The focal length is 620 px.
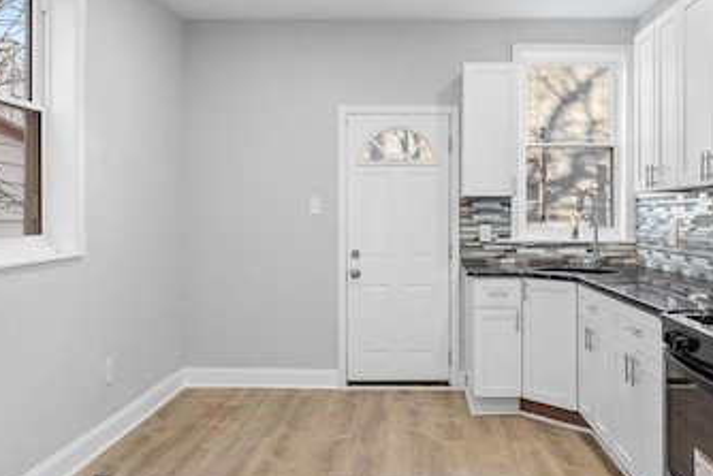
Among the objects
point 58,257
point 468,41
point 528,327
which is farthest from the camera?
point 468,41

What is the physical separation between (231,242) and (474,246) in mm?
1782

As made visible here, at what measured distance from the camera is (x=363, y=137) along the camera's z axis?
4.59m

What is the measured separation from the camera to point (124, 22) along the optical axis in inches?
150

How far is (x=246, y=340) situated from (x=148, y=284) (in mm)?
874

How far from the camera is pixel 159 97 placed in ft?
14.1

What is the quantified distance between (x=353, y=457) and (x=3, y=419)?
159 centimetres

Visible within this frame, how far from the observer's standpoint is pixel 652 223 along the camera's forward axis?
4.03 metres

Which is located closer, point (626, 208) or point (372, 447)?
point (372, 447)

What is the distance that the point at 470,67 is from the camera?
166 inches

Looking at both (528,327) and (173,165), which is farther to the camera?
(173,165)

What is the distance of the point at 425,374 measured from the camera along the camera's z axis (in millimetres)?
4544

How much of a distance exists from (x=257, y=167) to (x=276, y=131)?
11.9 inches

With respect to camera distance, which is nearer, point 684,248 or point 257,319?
point 684,248

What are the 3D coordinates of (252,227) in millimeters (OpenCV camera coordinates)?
(-740, -81, 4682)

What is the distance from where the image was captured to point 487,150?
424 cm

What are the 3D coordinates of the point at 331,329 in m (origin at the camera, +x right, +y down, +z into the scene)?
(-0.16, 0.67, 4.62)

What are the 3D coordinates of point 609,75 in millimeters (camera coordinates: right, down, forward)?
(1846, -1179, 4358)

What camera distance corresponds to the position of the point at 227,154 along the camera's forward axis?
4.69 metres

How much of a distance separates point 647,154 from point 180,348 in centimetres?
343

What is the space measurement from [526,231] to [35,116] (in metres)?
3.07

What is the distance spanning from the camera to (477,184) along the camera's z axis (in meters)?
4.27

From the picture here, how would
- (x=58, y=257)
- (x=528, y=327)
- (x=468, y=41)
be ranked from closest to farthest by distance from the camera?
(x=58, y=257), (x=528, y=327), (x=468, y=41)
